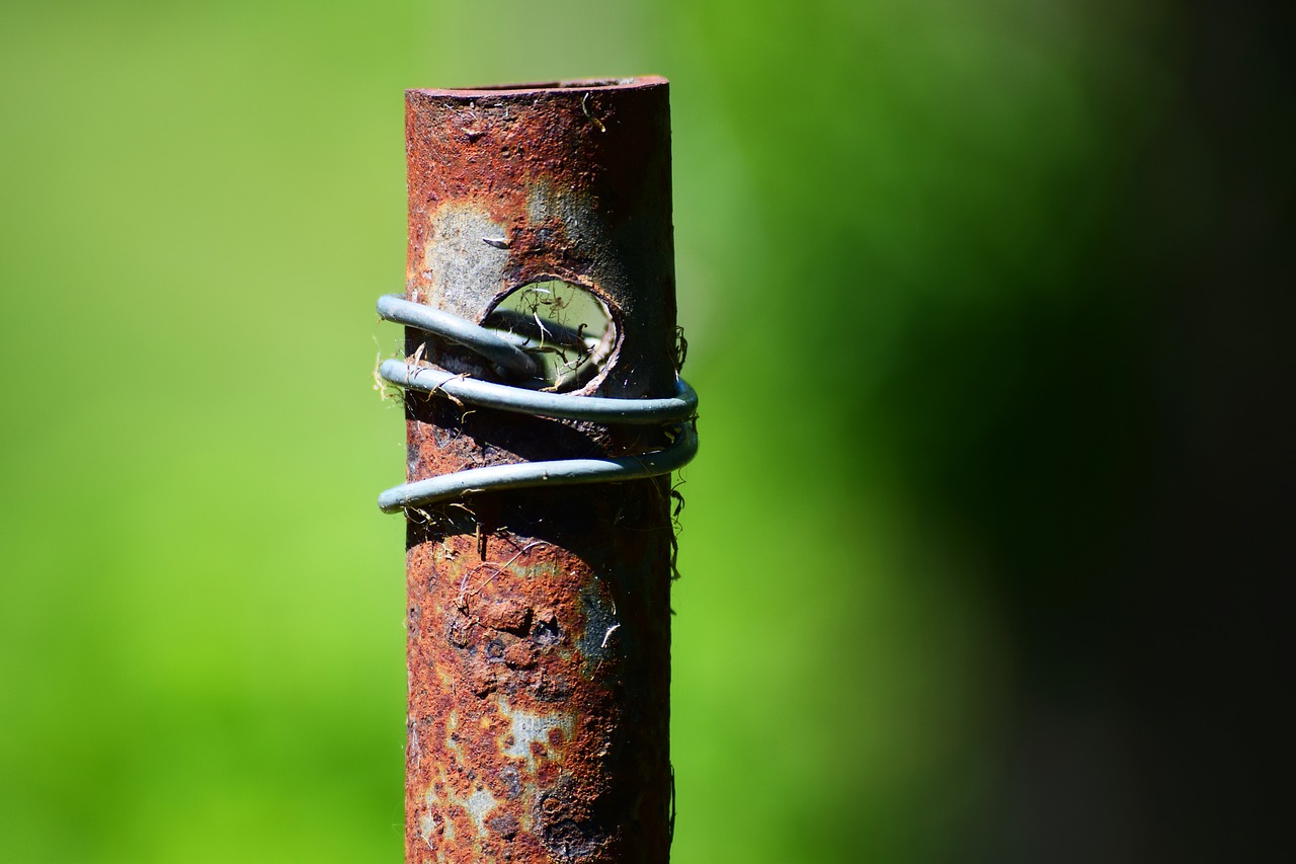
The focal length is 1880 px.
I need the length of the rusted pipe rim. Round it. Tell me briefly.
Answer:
The span of the rusted pipe rim along its longest direction is 0.04 m.
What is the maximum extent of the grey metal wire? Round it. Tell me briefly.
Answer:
Measured end to end, the grey metal wire is approximately 0.05 m.
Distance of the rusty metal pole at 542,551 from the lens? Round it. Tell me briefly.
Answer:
The rusty metal pole at 542,551 sits 0.29 m from the camera.
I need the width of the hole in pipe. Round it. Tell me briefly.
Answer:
The real-world width of the hole in pipe is close to 0.02 m.
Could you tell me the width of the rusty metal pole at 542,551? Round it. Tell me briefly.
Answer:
The breadth of the rusty metal pole at 542,551 is about 0.04 m.
